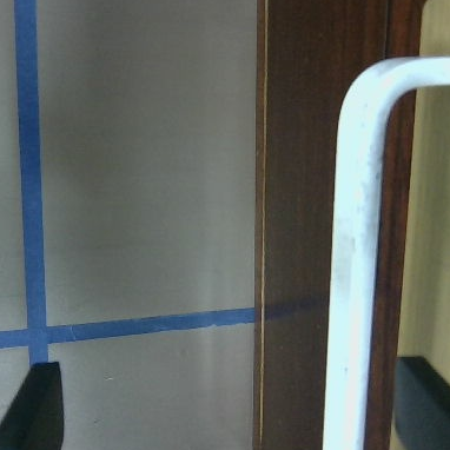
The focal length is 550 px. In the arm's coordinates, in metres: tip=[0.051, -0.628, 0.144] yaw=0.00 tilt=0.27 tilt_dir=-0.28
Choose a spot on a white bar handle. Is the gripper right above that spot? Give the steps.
White bar handle: at (352, 267)
Going straight down, the gripper lands at: (136, 232)
Error right in the image ≈ 0.035 m
Error up in the image ≈ 0.031 m (measured in the arm's xy plane; from this camera angle, the point appears below the landing spot)
Image right, in the arm's axes = (cos(yaw), sin(yaw)) = (cos(0.00), sin(0.00)) = (1.000, 0.000)
Image up, in the arm's axes = (-sin(yaw), cos(yaw)) = (0.000, 1.000)
Move = error right · image right + error up · image up = 0.035 · (1.000, 0.000) + 0.031 · (0.000, 1.000) = (0.035, 0.031) m
Target = tip + move = (0.051, -0.628) + (0.035, 0.031) = (0.086, -0.597) m
Length of the move = √(0.035² + 0.031²) = 0.047 m
Lined up (within 0.02 m)? 0.047 ≥ 0.02, so no
